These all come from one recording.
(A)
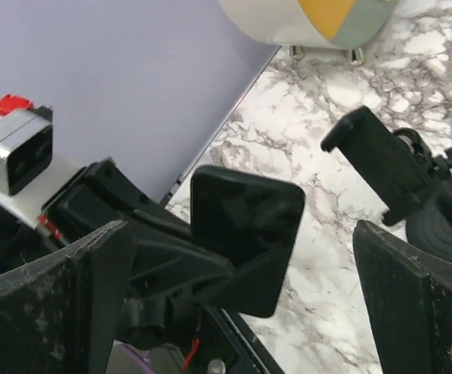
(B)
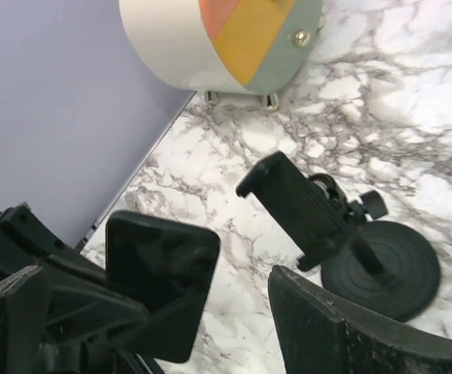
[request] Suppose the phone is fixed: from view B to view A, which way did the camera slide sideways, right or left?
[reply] left
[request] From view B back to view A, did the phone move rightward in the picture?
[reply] yes
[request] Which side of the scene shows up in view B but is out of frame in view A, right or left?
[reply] right
